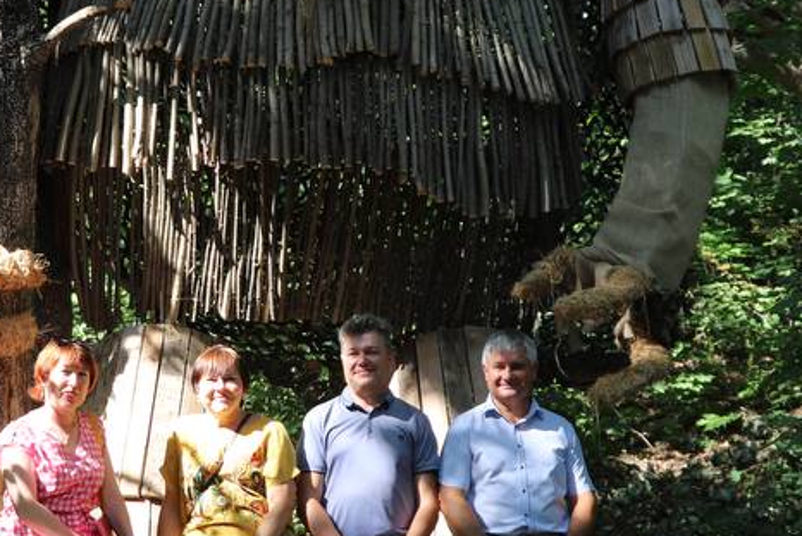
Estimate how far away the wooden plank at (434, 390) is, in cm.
400.4
